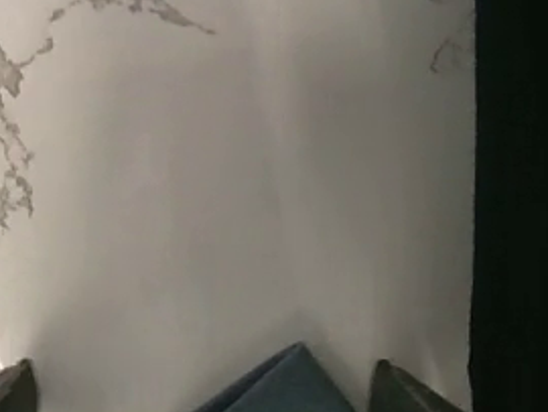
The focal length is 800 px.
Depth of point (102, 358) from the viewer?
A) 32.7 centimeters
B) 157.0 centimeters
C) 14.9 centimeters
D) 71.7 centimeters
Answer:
C)
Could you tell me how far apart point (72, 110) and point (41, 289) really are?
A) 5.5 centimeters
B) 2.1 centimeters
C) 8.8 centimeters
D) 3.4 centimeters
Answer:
D)
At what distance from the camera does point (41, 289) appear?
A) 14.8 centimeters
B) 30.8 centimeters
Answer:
A)
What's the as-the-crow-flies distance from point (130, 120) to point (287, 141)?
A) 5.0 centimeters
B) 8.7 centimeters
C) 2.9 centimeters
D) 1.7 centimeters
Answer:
C)
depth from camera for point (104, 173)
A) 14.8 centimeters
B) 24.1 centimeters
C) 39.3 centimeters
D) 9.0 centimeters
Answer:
A)
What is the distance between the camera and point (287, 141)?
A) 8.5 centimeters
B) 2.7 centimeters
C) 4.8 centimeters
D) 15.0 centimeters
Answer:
D)
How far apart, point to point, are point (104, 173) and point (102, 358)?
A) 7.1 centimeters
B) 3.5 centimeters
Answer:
B)
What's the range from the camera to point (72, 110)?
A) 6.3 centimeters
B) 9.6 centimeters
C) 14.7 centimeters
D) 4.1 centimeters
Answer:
C)
